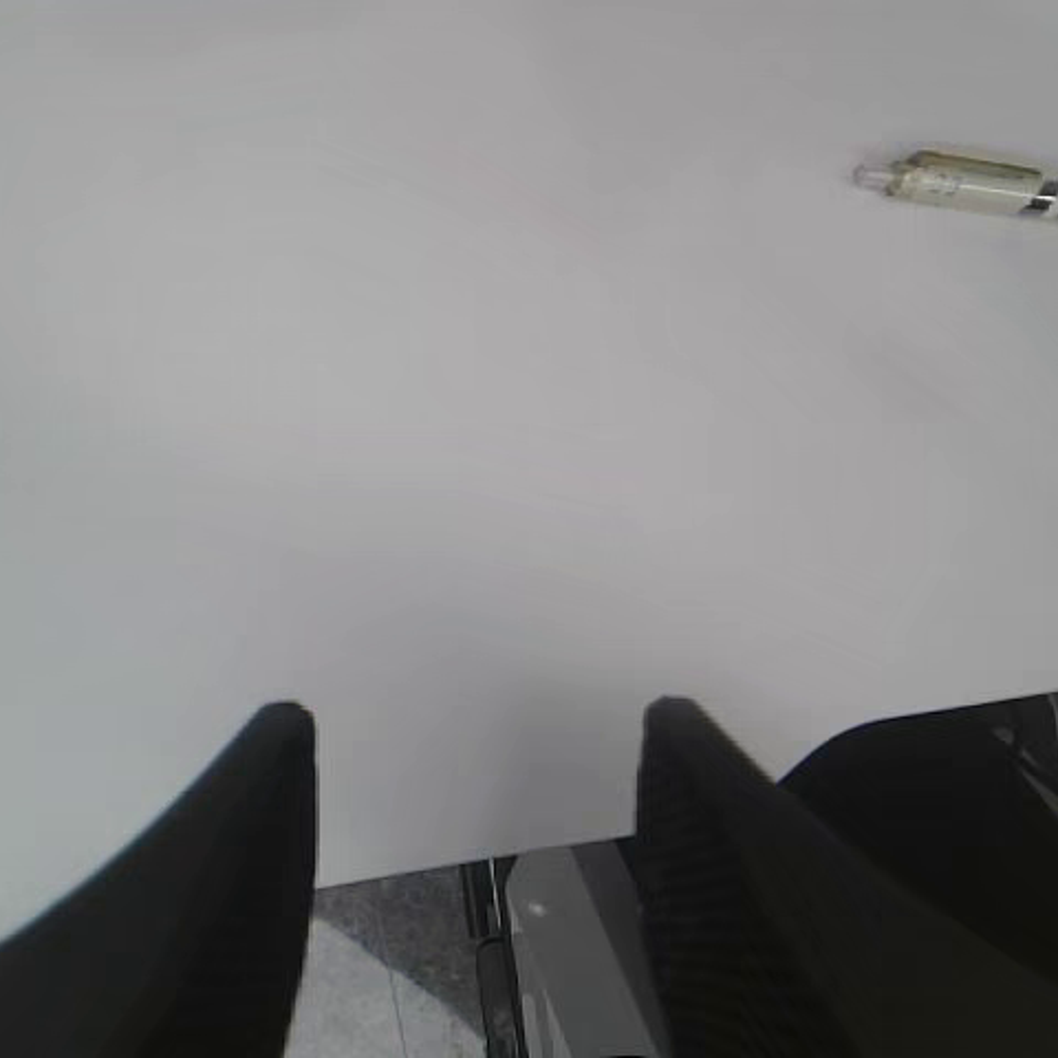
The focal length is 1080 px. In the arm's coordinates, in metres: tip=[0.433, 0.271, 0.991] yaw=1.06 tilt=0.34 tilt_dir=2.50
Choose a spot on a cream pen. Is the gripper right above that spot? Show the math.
Cream pen: at (1010, 190)
Spot straight below the gripper: (435, 571)
Offset right in the image: about 0.178 m
Offset up in the image: about 0.122 m
Image right, in the arm's axes = (cos(yaw), sin(yaw)) = (cos(1.06), sin(1.06)) = (0.489, 0.872)
Image up, in the arm's axes = (-sin(yaw), cos(yaw)) = (-0.872, 0.489)
Move = offset right * image right + offset up * image up = 0.178 * (0.489, 0.872) + 0.122 * (-0.872, 0.489) = (-0.019, 0.215) m
Target = tip + move = (0.433, 0.271) + (-0.019, 0.215) = (0.414, 0.486) m
Distance to move = sqrt((-0.019)^2 + 0.215^2) = 0.216 m
Lined up (within 0.02 m)? 0.216 >= 0.02, so no
